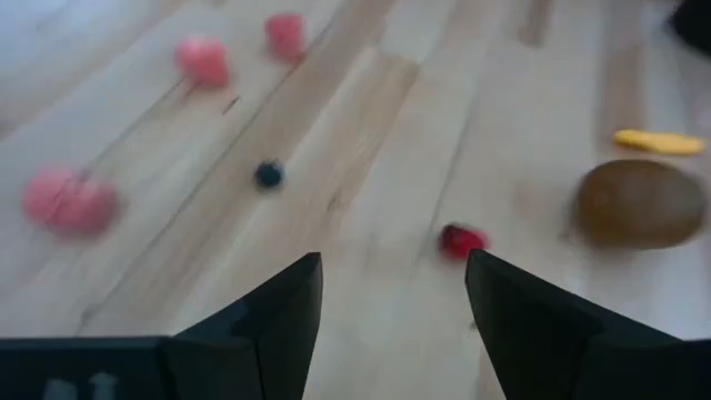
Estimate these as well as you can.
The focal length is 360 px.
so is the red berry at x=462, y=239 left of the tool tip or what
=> no
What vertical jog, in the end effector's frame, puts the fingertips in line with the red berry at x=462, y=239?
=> 2.4 cm down
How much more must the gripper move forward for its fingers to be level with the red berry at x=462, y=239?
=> ~6.9 cm
